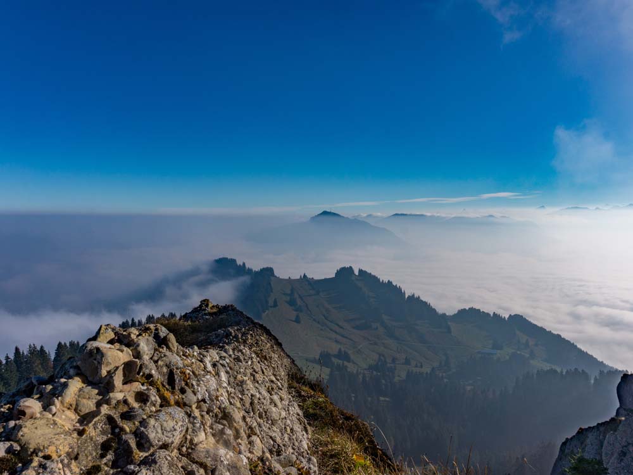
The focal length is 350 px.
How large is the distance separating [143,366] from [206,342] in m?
7.20

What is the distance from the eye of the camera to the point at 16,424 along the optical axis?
504cm

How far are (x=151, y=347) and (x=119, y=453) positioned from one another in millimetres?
2339

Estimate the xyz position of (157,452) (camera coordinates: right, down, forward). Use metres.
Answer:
(-2.64, 3.56, 5.77)

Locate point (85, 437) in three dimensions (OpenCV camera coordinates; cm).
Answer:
(-359, 311, 540)

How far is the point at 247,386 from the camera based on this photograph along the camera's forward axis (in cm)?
1049

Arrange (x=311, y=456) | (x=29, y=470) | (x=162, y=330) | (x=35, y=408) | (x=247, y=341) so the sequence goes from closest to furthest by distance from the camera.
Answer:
(x=29, y=470)
(x=35, y=408)
(x=162, y=330)
(x=311, y=456)
(x=247, y=341)

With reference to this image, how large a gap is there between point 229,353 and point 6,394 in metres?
6.20

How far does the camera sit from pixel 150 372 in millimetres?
7000

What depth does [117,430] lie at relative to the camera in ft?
18.7

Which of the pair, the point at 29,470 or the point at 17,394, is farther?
the point at 17,394

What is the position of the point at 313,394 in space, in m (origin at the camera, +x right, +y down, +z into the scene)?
(-0.15, 6.97, 15.49)

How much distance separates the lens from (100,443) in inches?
216

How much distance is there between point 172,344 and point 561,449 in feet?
150

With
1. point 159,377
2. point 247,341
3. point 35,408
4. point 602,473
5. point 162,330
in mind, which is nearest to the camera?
point 35,408

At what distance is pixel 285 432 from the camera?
10219 mm

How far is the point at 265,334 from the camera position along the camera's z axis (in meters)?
17.8

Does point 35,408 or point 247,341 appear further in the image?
point 247,341

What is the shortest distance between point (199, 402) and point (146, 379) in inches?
54.6

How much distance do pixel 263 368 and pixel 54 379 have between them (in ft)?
24.3

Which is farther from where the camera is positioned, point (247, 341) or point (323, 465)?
point (247, 341)

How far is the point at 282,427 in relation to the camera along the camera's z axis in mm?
10336

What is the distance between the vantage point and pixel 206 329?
56.7 feet
